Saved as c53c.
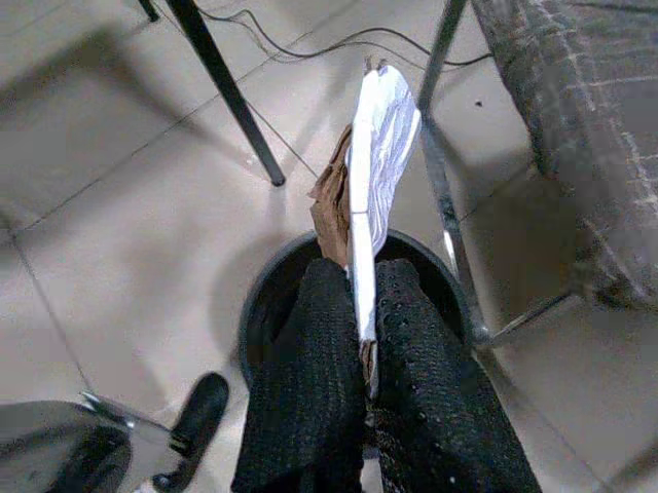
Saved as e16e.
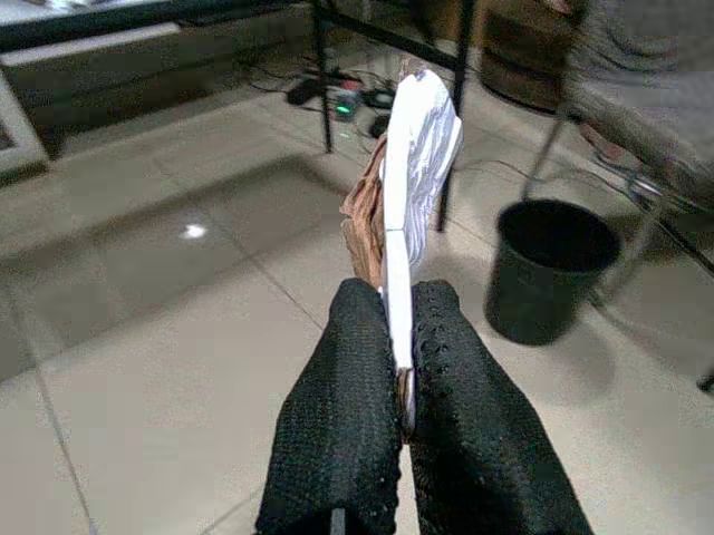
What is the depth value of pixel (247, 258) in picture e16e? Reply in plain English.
1.241 m from the camera.
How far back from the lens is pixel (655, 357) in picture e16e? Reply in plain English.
I'd say 0.986 m.
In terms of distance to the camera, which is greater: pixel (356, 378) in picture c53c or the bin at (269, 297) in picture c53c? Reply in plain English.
The bin at (269, 297) in picture c53c is further away.
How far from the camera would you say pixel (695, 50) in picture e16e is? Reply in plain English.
1.084 m, roughly.
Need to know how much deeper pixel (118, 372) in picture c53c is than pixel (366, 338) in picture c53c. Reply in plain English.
0.639 m farther.
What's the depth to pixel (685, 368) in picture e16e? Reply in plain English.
Roughly 0.965 m.
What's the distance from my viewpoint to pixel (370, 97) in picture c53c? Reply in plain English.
Around 0.102 m.
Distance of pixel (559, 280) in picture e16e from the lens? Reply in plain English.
Depth: 0.847 m.
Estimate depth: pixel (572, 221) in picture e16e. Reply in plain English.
Its depth is about 0.986 m.
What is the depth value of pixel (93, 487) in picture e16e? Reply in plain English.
I'd estimate 0.836 m.
